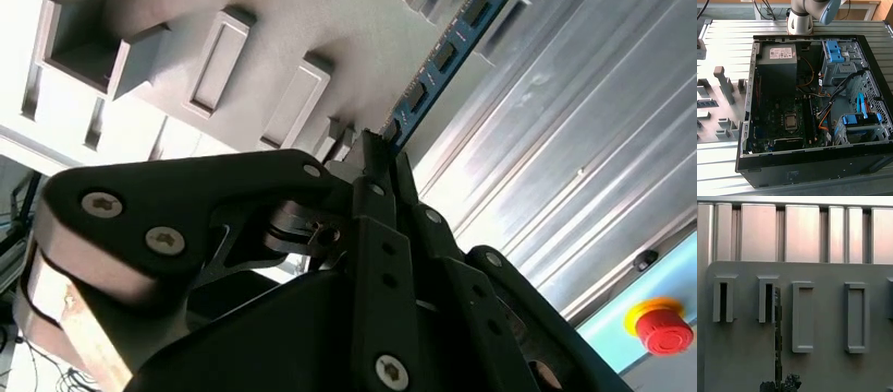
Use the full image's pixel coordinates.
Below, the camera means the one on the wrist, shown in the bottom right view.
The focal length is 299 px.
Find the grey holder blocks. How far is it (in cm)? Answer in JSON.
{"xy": [802, 315], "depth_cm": 25.0}
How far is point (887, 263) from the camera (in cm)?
26.9
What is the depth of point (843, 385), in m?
0.257
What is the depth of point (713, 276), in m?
0.259
